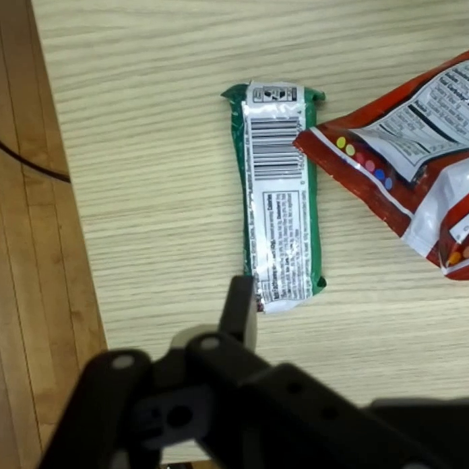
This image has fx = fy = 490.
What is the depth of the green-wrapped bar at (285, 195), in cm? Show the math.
Actual span ≈ 12.2 cm
Edges: (271, 83), (299, 304)
Span in pixels = √((299 - 271)² + (304 - 83)²) = 223 px
Distance = focal length × actual span / span in pixels = 490 × 12.2 / 223 = 26.8 cm
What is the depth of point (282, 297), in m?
0.278
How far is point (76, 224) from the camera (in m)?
1.039
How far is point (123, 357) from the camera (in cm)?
10.9
